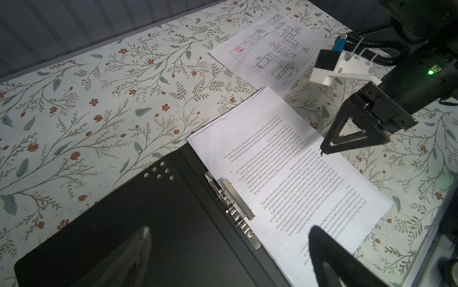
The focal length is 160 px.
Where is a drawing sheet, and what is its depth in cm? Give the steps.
Position in the image: (268, 54)
Opposite edges: (242, 30), (303, 72)
Size in pixels = √((303 − 242)² + (72 − 30)²) = 74 px
Physical size ≈ 20.6 cm
Distance = focal length × physical size ÷ size in pixels = 160 × 20.6 ÷ 74 = 44.5 cm
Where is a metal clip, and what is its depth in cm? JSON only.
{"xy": [231, 210], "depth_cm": 25.8}
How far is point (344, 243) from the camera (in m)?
0.25
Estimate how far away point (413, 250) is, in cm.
26.1
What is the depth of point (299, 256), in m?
0.24
